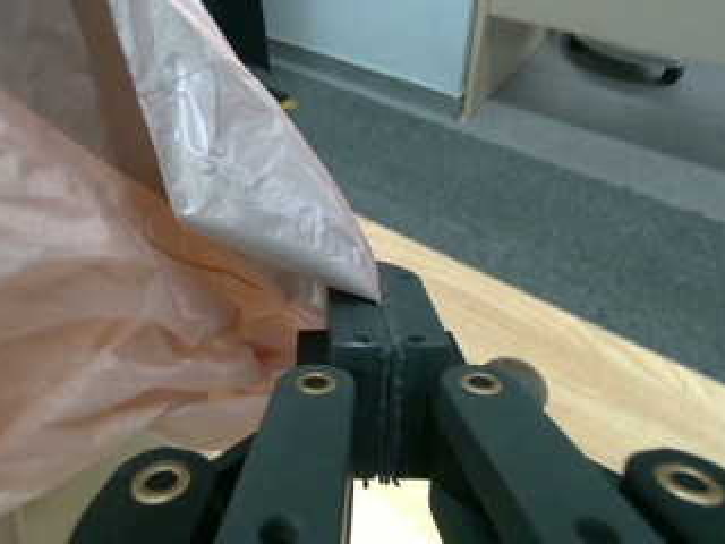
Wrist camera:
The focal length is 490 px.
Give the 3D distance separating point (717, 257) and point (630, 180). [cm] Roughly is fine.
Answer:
about 29 centimeters
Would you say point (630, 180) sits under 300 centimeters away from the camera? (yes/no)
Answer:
yes
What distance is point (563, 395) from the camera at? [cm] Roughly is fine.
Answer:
about 36 centimeters
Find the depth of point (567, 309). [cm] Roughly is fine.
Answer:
about 112 centimeters
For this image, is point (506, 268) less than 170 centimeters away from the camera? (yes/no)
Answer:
yes
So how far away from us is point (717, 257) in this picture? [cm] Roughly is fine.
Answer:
about 120 centimeters
